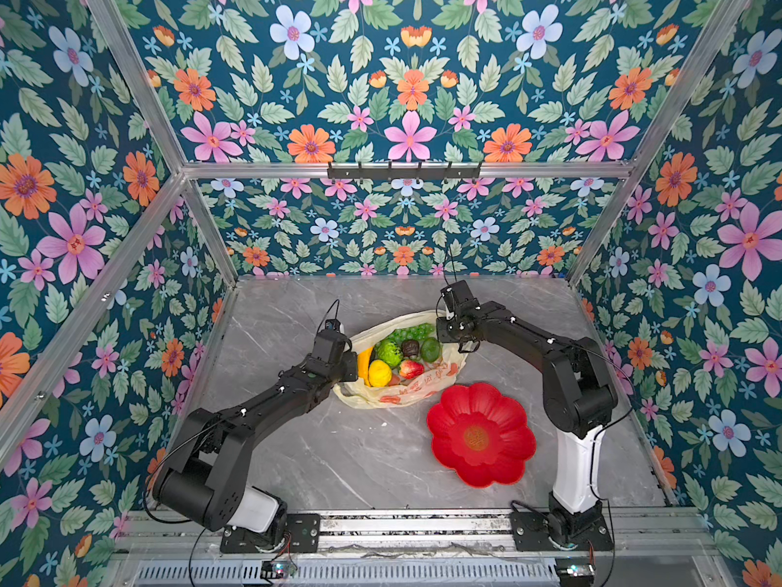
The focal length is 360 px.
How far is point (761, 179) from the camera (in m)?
0.650
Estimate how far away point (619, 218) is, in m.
1.043
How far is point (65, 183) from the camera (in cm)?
63.6
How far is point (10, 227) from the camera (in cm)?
54.2
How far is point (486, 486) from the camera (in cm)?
79.0
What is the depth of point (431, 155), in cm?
93.8
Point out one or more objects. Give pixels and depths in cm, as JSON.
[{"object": "red flower-shaped plate", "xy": [481, 434], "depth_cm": 89.1}, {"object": "black hook rack", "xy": [360, 173], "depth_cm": 93.5}, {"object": "red fake strawberry", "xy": [409, 369], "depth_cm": 96.3}, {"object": "dark brown fake fruit", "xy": [411, 348], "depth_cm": 99.7}, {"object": "aluminium base rail", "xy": [358, 550], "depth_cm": 73.8}]
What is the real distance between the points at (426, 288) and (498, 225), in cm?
30.3
